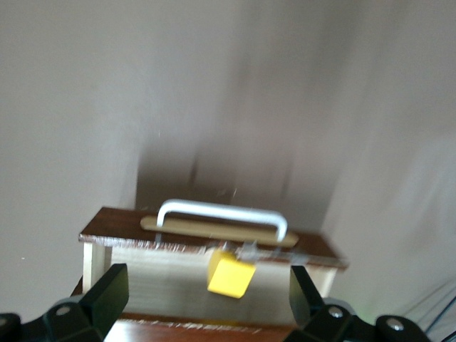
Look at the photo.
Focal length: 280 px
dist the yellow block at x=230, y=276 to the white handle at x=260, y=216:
87 mm
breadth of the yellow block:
58 mm
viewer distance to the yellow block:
362 mm
